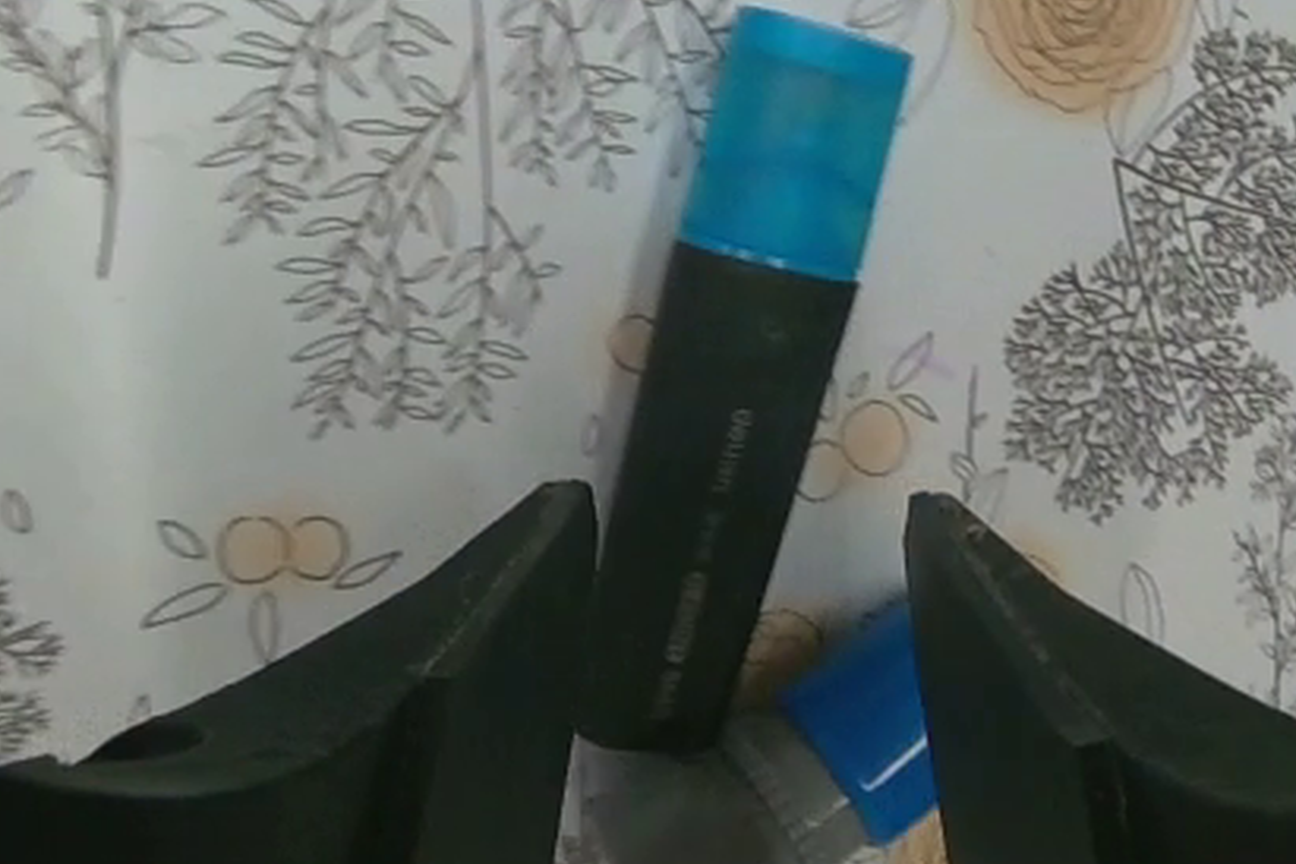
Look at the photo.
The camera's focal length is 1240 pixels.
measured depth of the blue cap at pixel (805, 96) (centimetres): 16.1
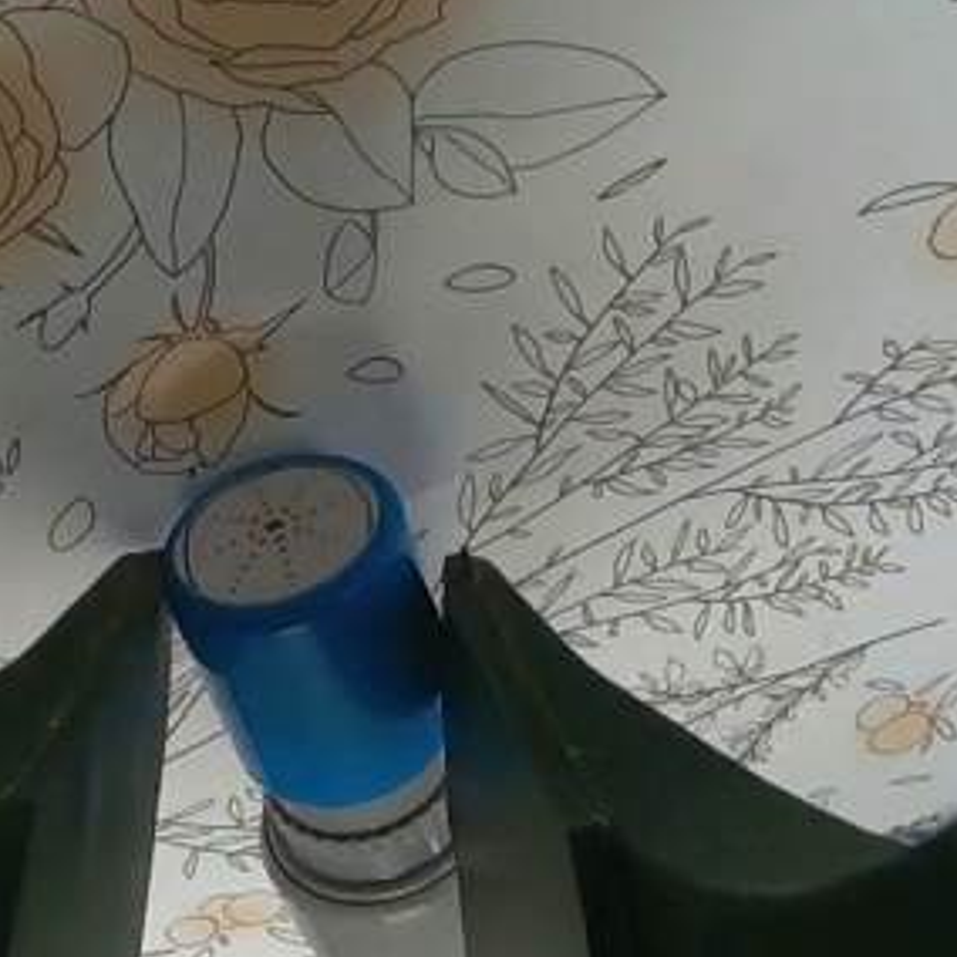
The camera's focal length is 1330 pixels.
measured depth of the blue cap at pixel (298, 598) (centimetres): 13.0
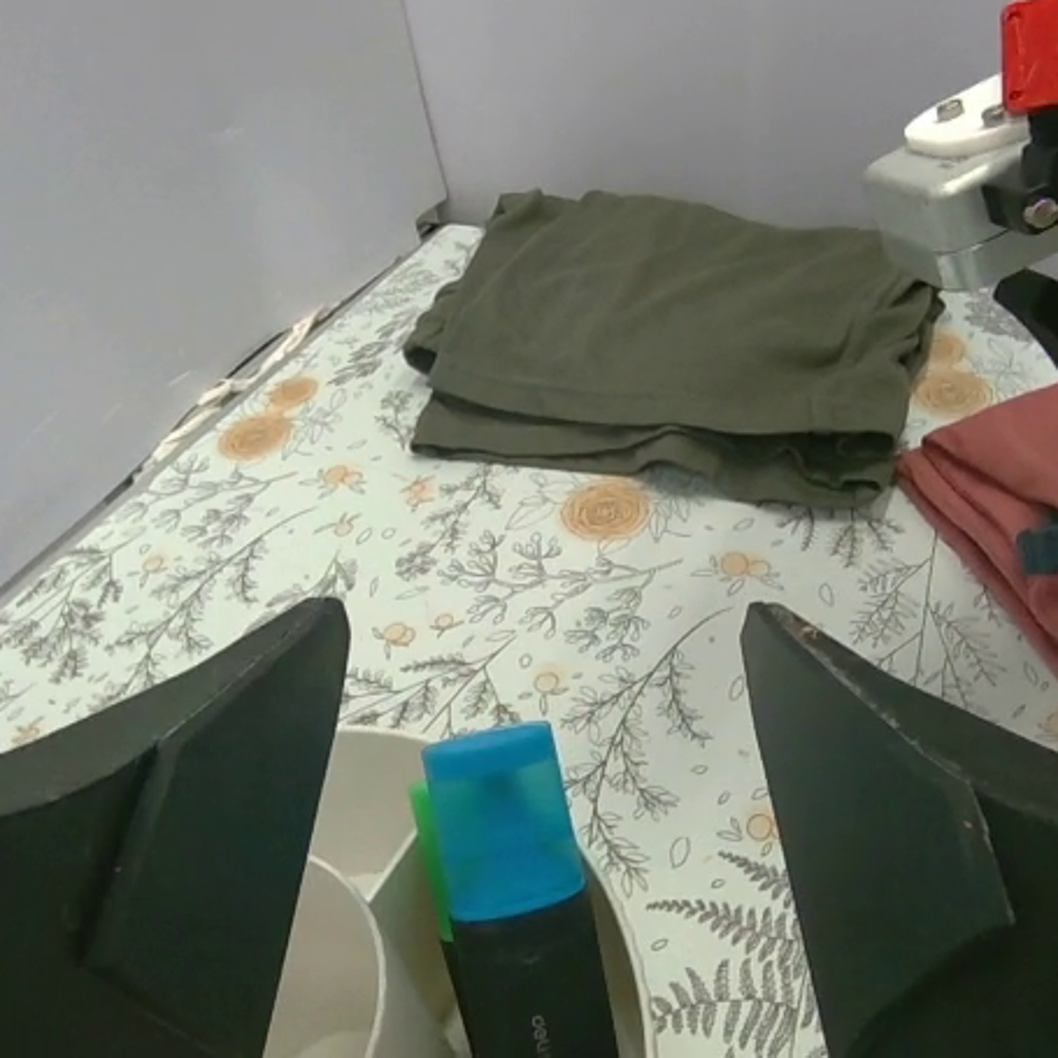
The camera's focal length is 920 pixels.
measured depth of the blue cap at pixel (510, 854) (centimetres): 17.2
